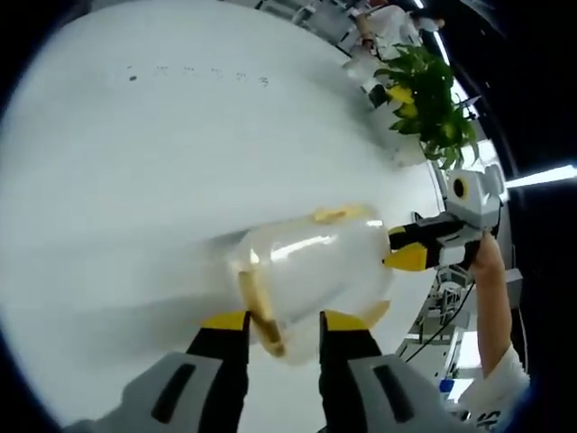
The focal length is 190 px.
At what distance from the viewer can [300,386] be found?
0.177 meters

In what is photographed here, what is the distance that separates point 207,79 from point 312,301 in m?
0.313

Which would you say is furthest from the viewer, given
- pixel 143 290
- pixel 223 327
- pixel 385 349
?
pixel 385 349

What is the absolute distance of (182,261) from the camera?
0.148 metres

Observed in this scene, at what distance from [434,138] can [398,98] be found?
0.529 feet

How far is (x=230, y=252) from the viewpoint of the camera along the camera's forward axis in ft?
0.571

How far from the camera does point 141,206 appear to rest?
0.133m

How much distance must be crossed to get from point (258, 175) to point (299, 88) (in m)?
0.238

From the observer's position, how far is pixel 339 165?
0.309m

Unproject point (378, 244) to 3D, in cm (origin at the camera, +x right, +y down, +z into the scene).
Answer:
(11.0, 2.4, 20.6)

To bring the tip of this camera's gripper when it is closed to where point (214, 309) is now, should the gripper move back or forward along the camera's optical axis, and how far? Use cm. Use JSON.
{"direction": "forward", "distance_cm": 2.8}

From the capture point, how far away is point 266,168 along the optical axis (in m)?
0.220

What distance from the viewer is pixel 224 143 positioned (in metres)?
0.194

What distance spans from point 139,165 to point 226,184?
0.313 feet

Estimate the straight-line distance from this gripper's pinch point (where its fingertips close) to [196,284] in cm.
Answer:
8.0

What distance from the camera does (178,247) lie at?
0.148 meters

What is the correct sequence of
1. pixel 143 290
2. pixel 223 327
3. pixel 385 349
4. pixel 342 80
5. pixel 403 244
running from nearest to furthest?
pixel 223 327 < pixel 143 290 < pixel 403 244 < pixel 385 349 < pixel 342 80

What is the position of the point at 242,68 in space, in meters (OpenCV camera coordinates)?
(-0.073, -0.262, 0.236)

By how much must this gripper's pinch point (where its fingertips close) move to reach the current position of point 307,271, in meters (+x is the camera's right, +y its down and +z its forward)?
(0.024, -0.003, 0.057)

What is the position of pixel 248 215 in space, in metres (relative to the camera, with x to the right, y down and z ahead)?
(-0.038, -0.009, 0.194)

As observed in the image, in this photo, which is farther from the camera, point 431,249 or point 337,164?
point 337,164

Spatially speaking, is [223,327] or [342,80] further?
[342,80]

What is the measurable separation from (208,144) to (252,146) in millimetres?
55

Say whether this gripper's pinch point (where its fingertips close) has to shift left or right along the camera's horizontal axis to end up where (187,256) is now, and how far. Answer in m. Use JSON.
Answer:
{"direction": "left", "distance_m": 0.084}

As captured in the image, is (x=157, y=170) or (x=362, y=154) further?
(x=362, y=154)

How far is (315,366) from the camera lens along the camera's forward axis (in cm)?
19.7

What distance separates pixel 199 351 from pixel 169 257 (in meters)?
0.104
